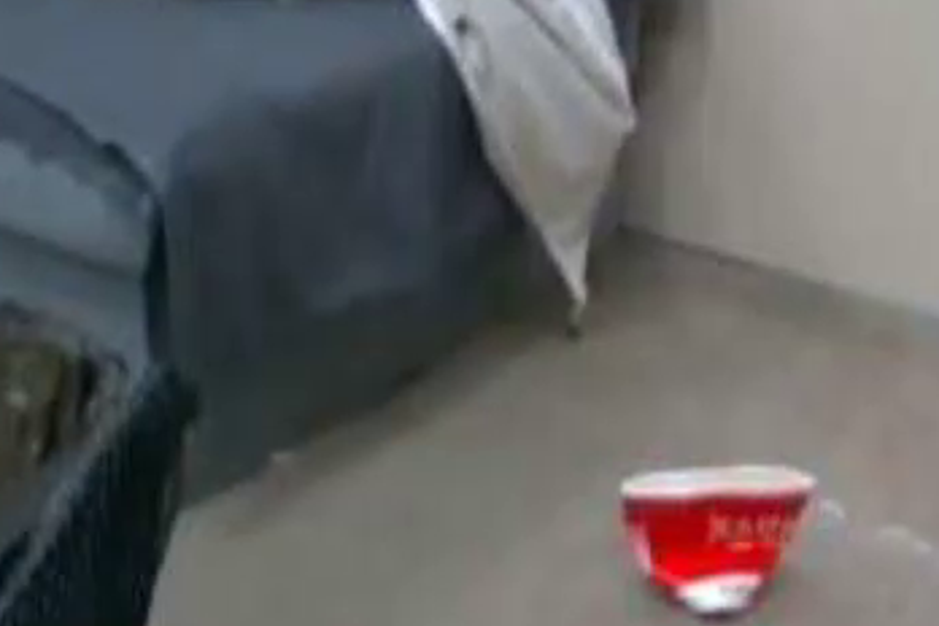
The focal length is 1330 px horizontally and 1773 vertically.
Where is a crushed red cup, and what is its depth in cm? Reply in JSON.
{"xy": [708, 530], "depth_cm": 109.0}
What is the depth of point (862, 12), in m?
1.545
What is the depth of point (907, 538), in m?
1.203
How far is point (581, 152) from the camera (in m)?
1.413
